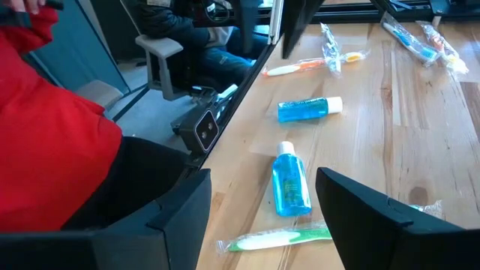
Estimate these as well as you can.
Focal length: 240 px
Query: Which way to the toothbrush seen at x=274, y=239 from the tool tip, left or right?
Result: Right for the toothbrush seen at x=274, y=239.
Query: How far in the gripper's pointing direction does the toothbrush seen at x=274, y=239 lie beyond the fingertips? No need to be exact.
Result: 87mm.
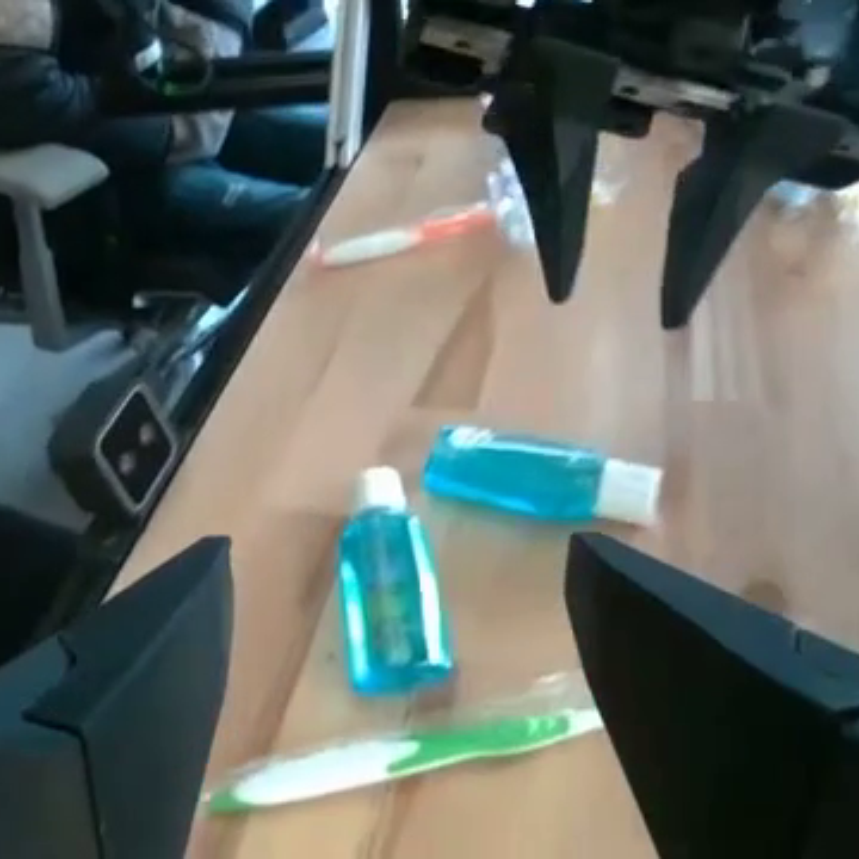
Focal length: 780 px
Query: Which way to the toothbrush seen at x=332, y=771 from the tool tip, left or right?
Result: Left for the toothbrush seen at x=332, y=771.
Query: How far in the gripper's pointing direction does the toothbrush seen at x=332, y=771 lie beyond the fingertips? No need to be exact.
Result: 97mm.
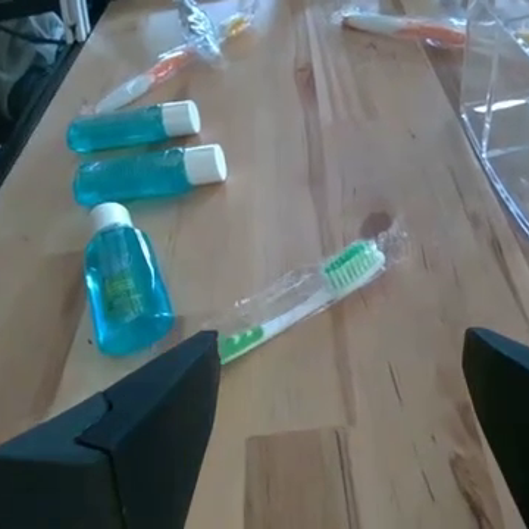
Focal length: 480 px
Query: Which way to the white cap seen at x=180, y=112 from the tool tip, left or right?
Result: Left for the white cap seen at x=180, y=112.
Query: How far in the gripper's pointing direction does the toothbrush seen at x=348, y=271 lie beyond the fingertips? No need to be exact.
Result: 104mm.
